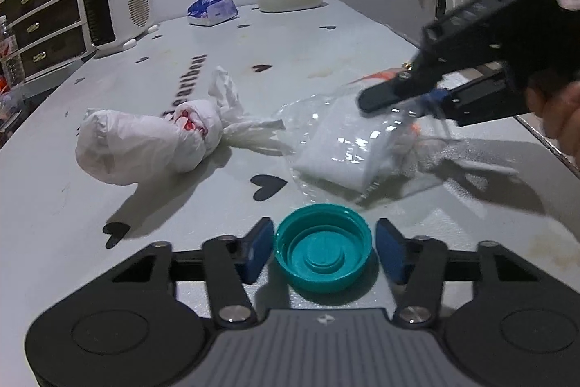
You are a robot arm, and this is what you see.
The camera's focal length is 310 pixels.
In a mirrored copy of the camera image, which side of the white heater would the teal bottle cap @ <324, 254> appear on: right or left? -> left
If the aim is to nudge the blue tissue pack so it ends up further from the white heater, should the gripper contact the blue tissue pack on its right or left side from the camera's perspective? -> left
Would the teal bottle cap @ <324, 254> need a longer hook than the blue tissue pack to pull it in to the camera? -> no
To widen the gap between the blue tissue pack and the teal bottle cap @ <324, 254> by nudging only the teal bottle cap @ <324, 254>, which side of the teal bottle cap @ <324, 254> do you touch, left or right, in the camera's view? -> left
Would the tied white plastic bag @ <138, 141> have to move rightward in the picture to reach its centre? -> yes
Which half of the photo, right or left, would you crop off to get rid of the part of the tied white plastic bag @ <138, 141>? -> left
